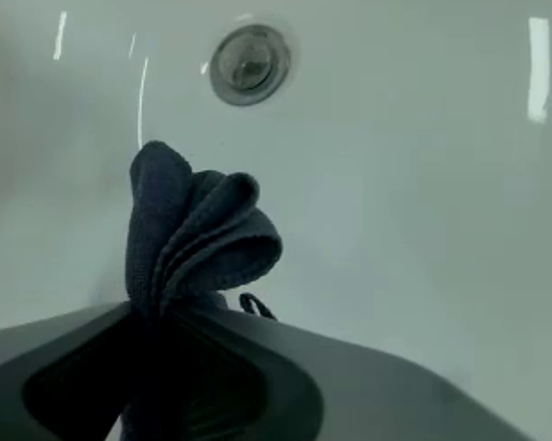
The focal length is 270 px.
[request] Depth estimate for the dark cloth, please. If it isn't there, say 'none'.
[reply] 85 millimeters
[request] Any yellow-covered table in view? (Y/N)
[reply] N
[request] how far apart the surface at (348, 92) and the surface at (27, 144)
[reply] 252 millimeters
